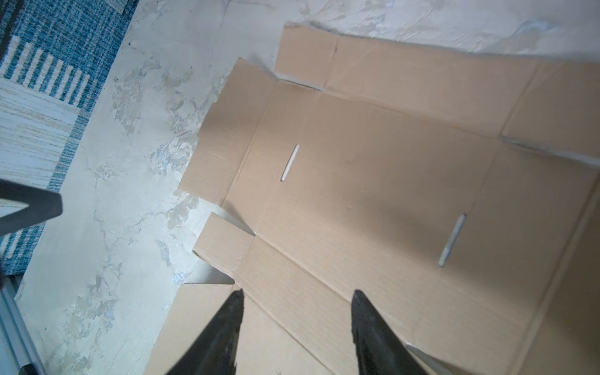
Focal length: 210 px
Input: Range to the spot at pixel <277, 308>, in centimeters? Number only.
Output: 19.4
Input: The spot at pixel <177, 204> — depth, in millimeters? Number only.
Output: 270
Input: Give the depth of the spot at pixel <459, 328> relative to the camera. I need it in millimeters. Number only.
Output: 143
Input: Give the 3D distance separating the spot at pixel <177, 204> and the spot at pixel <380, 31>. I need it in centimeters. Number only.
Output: 29.1
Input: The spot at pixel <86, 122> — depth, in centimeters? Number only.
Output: 46.5
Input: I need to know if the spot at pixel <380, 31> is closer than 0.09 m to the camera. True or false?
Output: false
